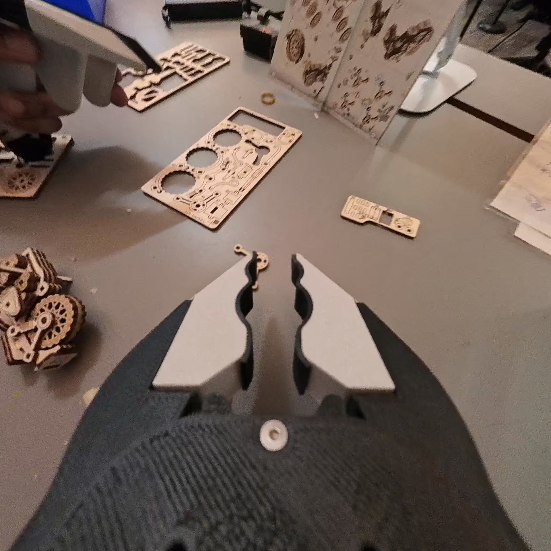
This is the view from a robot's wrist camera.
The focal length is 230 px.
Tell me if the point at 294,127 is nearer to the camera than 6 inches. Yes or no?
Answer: no
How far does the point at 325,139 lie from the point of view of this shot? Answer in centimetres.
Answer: 26.7 centimetres
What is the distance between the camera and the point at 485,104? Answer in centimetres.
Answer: 30.4 centimetres
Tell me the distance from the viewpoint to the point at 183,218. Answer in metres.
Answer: 0.213 metres
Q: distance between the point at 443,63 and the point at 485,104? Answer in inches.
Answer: 3.2 inches
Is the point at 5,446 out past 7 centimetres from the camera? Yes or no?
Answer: yes
